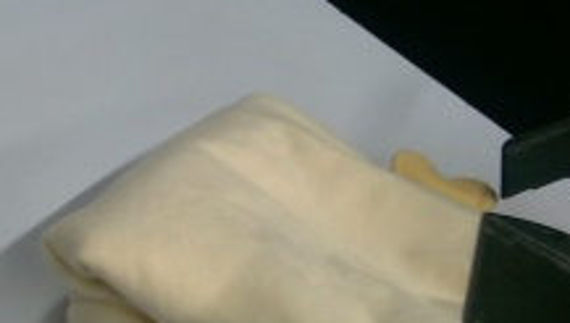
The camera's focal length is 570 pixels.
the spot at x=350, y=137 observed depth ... 35.0 centimetres
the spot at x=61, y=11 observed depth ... 27.8 centimetres
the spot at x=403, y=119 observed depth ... 40.7 centimetres
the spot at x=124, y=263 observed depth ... 13.3 centimetres
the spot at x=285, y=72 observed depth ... 36.4 centimetres
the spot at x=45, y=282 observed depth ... 17.1 centimetres
